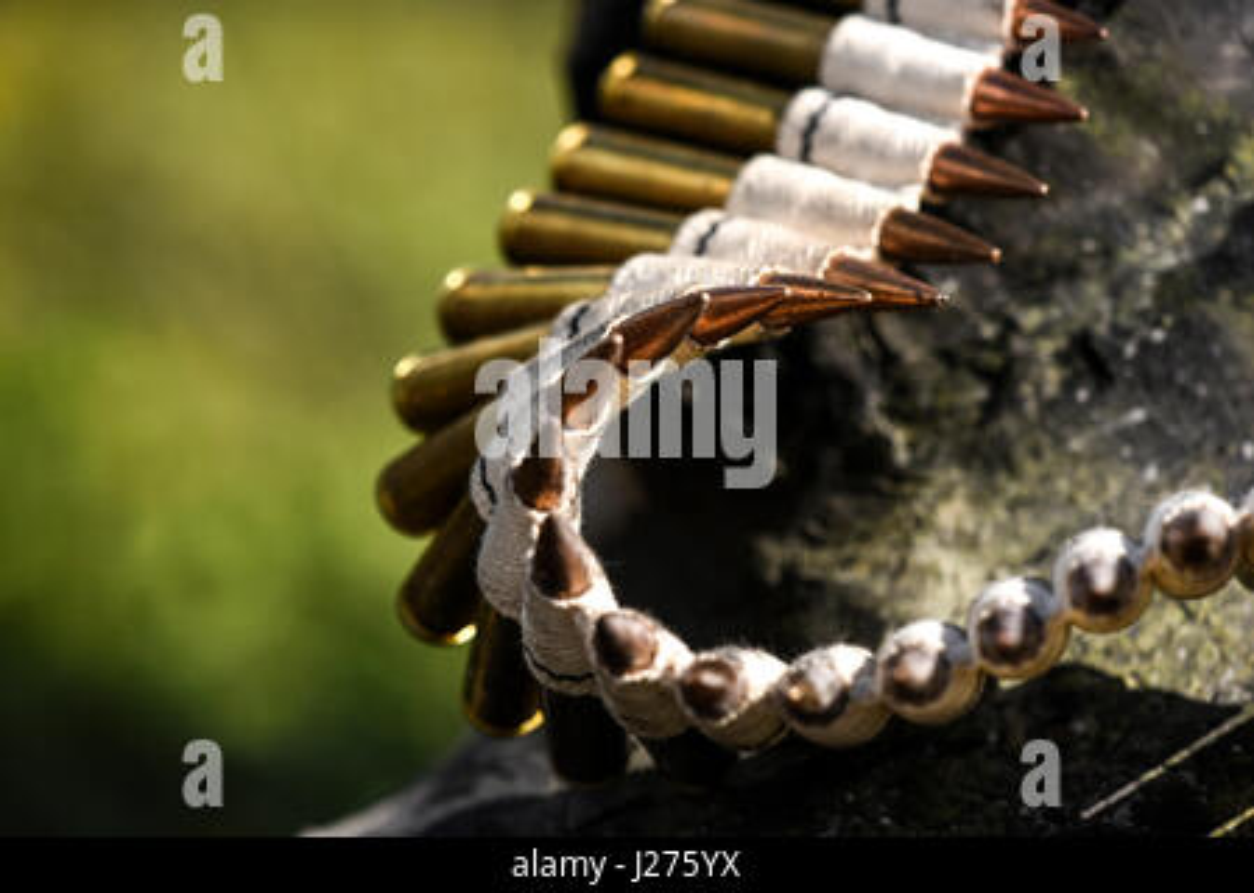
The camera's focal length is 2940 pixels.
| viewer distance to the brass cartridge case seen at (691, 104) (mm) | 527 |
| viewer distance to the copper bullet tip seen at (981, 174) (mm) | 486 |
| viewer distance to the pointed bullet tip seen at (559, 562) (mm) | 432 |
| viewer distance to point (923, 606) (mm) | 487 |
